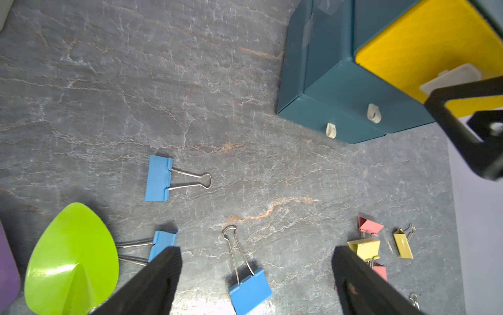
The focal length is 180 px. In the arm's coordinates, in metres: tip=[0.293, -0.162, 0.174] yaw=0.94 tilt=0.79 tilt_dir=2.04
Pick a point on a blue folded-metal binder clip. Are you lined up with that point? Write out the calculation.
Blue folded-metal binder clip: pixel (165, 239)
Spot straight below the gripper: (203, 220)
Gap right in the image ≈ -0.045 m
Gap up in the image ≈ -0.016 m
Image right, in the arm's axes = (cos(yaw), sin(yaw)) = (cos(0.94), sin(0.94)) = (0.590, 0.808)
Image up, in the arm's axes = (-sin(yaw), cos(yaw)) = (-0.808, 0.590)
Move = gap right · image right + gap up · image up = -0.045 · (0.590, 0.808) + (-0.016) · (-0.808, 0.590) = (-0.014, -0.046) m
Goal = tip + move = (0.293, -0.162) + (-0.014, -0.046) = (0.279, -0.208) m
Length of the move = √((-0.014)² + (-0.046)²) = 0.048 m
Lined up (within 0.02 m)? 0.048 ≥ 0.02, so no
